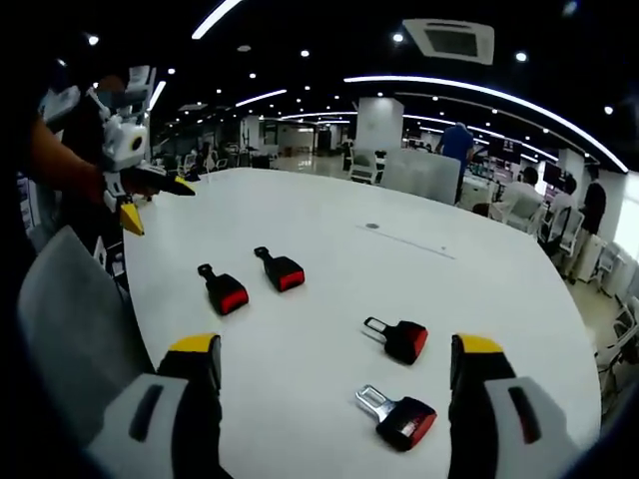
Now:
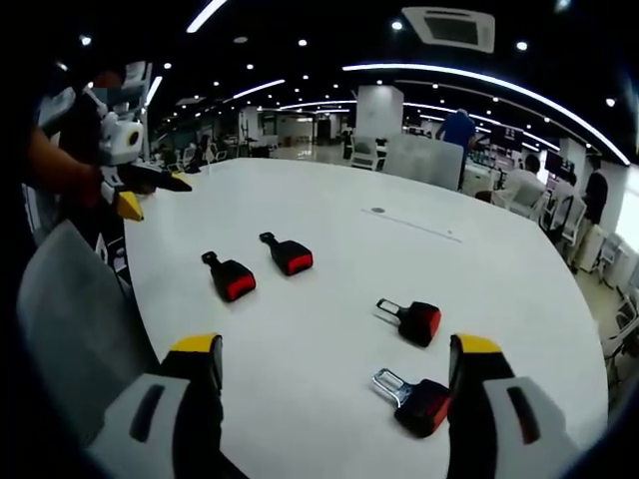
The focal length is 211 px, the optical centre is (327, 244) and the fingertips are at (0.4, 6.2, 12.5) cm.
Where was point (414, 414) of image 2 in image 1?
[395, 429]
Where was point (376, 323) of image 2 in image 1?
[363, 341]
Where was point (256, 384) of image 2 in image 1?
[247, 395]
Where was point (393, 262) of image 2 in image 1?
[384, 280]
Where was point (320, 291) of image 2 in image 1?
[311, 308]
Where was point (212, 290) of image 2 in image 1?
[206, 303]
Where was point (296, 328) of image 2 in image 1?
[285, 344]
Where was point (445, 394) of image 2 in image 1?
[426, 411]
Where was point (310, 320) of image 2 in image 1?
[299, 336]
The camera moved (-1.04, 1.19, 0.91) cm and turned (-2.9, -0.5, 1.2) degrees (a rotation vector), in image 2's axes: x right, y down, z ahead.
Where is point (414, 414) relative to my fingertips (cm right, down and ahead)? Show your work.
In image 1: (395, 429)
Lens distortion: too large to triangulate
Depth by eye ≈ 12.6 cm
Right of the camera ≈ 7.5 cm
Down from the camera ≈ 14.7 cm
Offset = (right, down, depth) − fingertips = (7.5, 14.7, 12.6) − (0.4, 6.2, 12.5) = (7.1, 8.5, 0.1) cm
Is that point where the fingertips would close? no
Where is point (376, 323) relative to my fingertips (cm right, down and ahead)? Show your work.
In image 1: (363, 341)
Lens distortion: small
With the camera's turn undone = (363, 341) rotated by (2.9, 0.5, -1.2) degrees = (366, 328)
Shift in x = 366 − 376 = -10 px
Pixels from centre = 366 − 327 = 39 px
Depth = (focal length × move right − pixels from centre × move ahead) / shift = (211 × (-1.04) − 39 × 0.91) / (-10) = (-219.44 − 35.49) / (-10) = -254.93 / (-10) = 25.5 cm
Right of the camera ≈ 6.4 cm
Down from the camera ≈ 10.2 cm
Offset = (right, down, depth) − fingertips = (6.4, 10.2, 25.5) − (0.4, 6.2, 12.5) = (6.0, 4.0, 13.0) cm
Is that point where the fingertips would close? no
